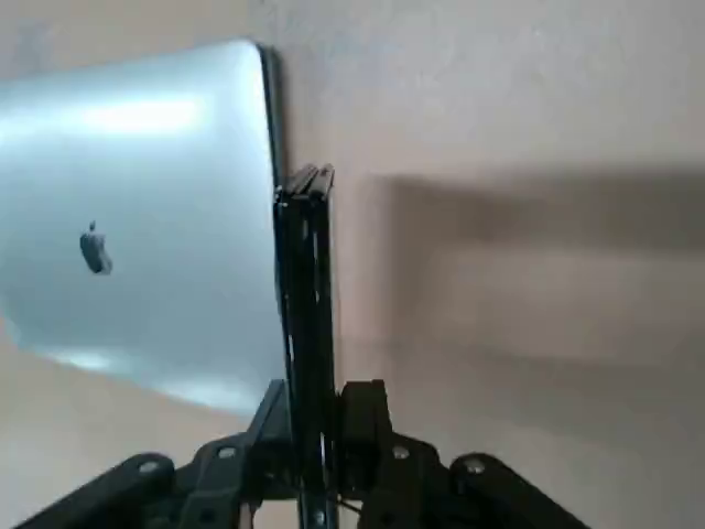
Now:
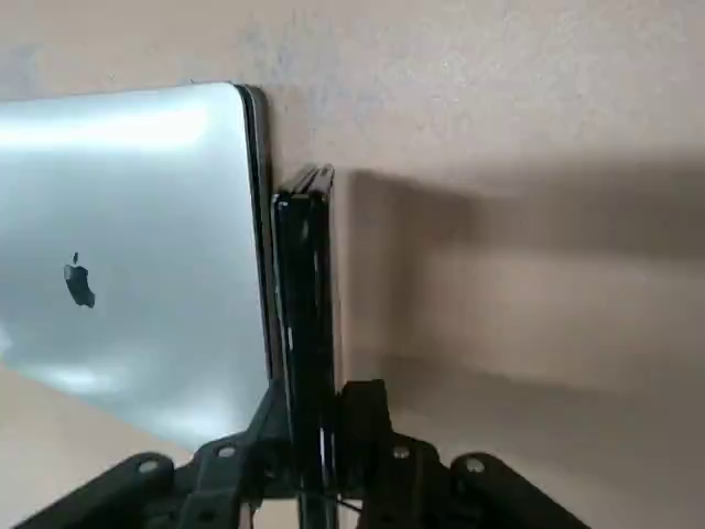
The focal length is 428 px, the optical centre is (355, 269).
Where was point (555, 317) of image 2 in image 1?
[551, 239]
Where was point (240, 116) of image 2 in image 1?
[258, 74]
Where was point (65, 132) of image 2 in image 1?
[78, 106]
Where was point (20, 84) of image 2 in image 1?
[28, 62]
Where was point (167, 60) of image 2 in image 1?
[181, 29]
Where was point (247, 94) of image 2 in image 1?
[263, 52]
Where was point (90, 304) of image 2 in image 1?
[107, 271]
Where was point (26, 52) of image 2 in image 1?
[34, 30]
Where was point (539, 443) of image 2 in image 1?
[540, 357]
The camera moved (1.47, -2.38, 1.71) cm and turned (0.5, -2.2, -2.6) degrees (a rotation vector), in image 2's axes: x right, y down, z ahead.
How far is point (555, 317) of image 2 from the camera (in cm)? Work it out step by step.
Same point in image 1: (551, 239)
Lens distortion: small
Corrected for the turn = (551, 239) rotated by (-0.5, 2.2, 2.6) degrees = (572, 252)
Disparity in y = 252 - 317 = -65 px
Pixels from centre = 252 - 269 = -17 px
Depth = (focal length * move down - pixels from centre * move ahead) / disparity = (428 * (-2.38) - (-17) * 1.71) / (-65) = (-1018.64 - (-29.07)) / (-65) = -989.57 / (-65) = 15.2 cm
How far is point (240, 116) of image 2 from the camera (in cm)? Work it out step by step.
Same point in image 1: (258, 74)
Lens distortion: small
Corrected for the turn = (258, 74) rotated by (-0.5, 2.2, 2.6) degrees = (284, 76)
Disparity in x = 284 - 240 = 44 px
Pixels from centre = 284 - 355 = -71 px
Depth = (focal length * move right - pixels from centre * move ahead) / disparity = (428 * 1.47 - (-71) * 1.71) / 44 = (629.16 - (-121.41)) / 44 = 750.57 / 44 = 17.1 cm
